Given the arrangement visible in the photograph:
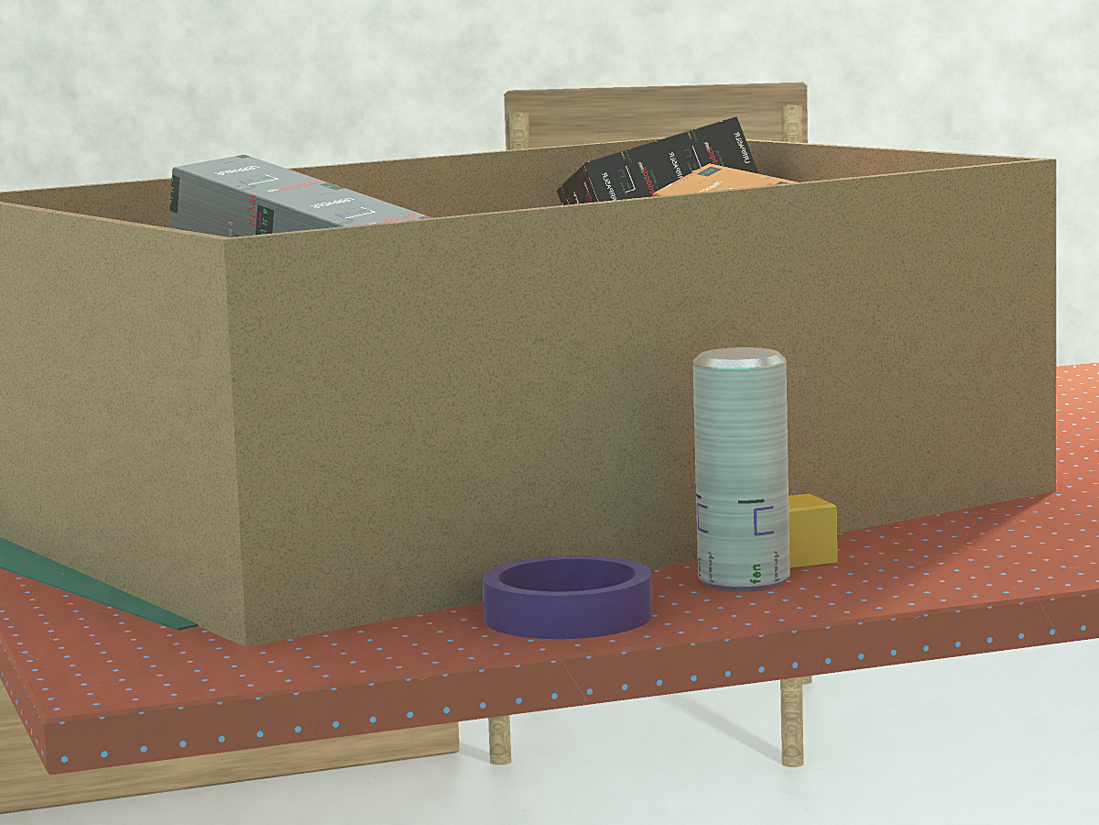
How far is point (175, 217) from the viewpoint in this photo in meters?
1.681

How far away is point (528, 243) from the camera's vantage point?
145.9cm

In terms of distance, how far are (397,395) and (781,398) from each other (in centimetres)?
21.9

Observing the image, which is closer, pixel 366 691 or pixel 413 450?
pixel 366 691

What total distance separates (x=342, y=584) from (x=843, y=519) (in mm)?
356

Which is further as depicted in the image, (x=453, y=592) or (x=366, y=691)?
(x=453, y=592)

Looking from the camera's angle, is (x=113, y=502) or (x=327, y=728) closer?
(x=327, y=728)

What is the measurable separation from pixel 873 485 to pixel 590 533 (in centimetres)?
21.6

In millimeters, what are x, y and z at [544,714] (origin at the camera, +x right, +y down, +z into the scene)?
(-7, 418, 3578)

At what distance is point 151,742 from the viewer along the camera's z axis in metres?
1.287

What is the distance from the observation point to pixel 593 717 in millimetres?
3558

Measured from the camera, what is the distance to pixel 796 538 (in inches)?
59.84

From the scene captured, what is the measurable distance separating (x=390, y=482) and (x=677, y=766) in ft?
6.437

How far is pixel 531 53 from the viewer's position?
13.869 ft

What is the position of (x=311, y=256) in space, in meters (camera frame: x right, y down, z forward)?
(-0.127, -0.084, 1.383)

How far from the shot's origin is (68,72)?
4.332 meters

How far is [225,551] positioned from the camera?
1398 millimetres

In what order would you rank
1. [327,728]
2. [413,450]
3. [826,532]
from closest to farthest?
[327,728] < [413,450] < [826,532]

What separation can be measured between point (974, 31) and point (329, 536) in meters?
2.914

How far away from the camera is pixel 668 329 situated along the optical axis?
1521 mm

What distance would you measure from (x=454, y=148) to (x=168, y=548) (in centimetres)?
285.9

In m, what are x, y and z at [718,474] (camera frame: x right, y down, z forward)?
(0.096, 0.035, 1.463)

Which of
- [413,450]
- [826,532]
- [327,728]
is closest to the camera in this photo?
[327,728]
